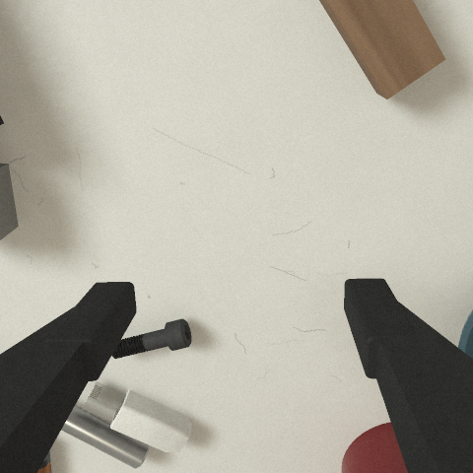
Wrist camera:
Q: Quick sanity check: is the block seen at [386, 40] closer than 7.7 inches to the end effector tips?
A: yes
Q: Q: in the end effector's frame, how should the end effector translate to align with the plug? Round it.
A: left 2 inches; down 4 inches
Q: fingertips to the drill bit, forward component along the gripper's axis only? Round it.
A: about 3 inches
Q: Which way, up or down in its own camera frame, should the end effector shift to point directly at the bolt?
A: down
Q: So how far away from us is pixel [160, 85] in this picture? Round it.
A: about 7 inches
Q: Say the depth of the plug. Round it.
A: about 9 inches
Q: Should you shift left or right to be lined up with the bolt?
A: left
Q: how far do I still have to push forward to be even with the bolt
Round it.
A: about 3 inches
